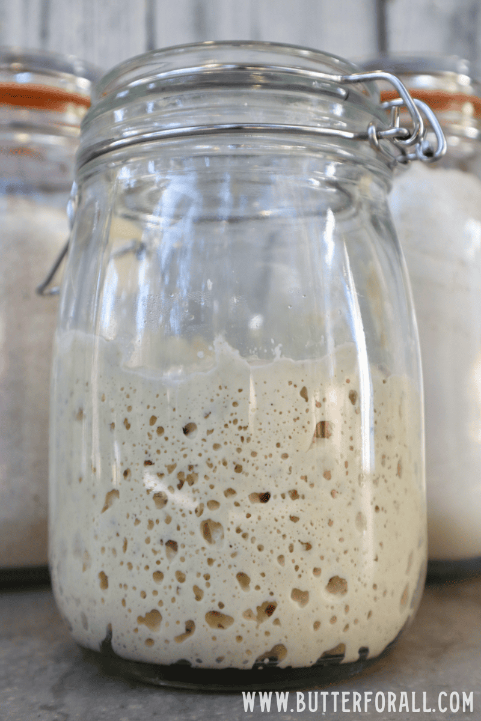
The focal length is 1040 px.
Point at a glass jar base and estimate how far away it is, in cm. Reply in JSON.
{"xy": [229, 676], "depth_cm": 27.1}
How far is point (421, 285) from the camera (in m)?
0.370
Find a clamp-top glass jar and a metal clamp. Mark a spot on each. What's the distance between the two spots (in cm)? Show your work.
Clamp-top glass jar: at (235, 375), depth ≈ 27.4 cm
Metal clamp: at (62, 253), depth ≈ 34.8 cm
Difference across the image ≈ 7.1 cm
Depth difference = 34.8 - 27.4 = 7.4 cm
Distance = sqrt(difference across the image^2 + depth difference^2) = sqrt(7.1^2 + 7.4^2) = 10.3 cm
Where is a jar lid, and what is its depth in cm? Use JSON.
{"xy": [263, 104], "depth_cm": 28.8}
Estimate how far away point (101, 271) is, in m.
0.302
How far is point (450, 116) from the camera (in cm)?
38.4
